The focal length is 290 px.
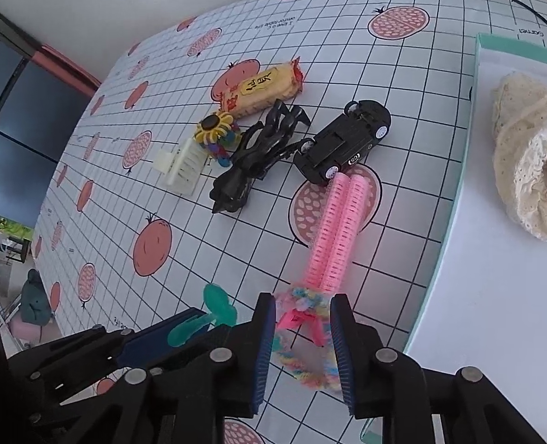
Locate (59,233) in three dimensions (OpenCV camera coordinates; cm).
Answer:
(-47.2, 2.2, 49.6)

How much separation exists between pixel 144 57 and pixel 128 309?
1.945 ft

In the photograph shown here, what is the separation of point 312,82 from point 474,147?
159mm

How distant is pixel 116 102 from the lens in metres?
0.540

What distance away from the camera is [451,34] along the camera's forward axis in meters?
0.187

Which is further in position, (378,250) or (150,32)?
(150,32)

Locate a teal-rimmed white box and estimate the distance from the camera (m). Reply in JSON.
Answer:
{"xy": [456, 197], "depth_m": 0.129}

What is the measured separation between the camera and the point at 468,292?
0.133m

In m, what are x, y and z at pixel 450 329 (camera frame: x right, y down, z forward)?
(0.101, 0.063, 0.133)

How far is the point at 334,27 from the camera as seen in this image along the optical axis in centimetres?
26.3

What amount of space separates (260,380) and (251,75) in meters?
0.313

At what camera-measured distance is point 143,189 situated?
33.7cm

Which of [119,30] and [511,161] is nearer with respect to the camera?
[511,161]

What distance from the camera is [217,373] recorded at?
2.83 inches

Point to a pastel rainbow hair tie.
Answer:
[310, 377]

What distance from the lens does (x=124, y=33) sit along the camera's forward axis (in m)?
0.755

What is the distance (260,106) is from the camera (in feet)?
0.835

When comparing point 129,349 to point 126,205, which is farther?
point 126,205

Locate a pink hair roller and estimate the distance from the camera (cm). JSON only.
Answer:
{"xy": [344, 226], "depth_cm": 16.7}

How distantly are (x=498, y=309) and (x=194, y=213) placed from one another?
261mm
